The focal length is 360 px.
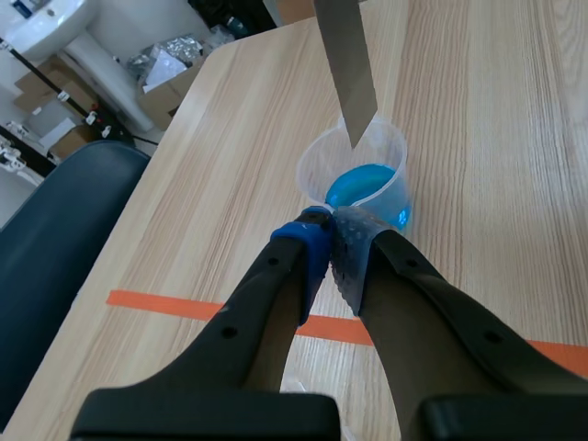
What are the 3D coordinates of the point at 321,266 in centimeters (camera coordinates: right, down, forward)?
(0.8, 1.3, 11.6)

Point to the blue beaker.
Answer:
(363,184)

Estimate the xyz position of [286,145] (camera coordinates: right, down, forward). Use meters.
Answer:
(-0.014, -0.107, 0.476)

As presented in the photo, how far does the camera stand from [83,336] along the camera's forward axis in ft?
1.445

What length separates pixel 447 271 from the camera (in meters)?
0.300

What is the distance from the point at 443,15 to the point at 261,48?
31.3 cm

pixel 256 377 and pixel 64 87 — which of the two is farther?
pixel 64 87

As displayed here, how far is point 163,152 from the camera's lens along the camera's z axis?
0.596 meters

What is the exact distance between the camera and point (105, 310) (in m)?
0.449

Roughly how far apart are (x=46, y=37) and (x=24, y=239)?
5.612 ft

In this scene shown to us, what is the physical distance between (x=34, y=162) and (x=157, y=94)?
2.478ft

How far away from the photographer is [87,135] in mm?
2040

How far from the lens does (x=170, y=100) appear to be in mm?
2079

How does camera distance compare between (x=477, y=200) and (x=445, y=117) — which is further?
(x=445, y=117)

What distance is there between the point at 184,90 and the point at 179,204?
179.3 centimetres

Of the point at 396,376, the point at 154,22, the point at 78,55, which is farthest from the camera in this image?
the point at 154,22

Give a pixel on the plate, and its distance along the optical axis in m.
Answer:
(348, 64), 0.194 m

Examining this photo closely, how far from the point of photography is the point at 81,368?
0.413 m

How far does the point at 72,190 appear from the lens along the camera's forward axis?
55.6 cm
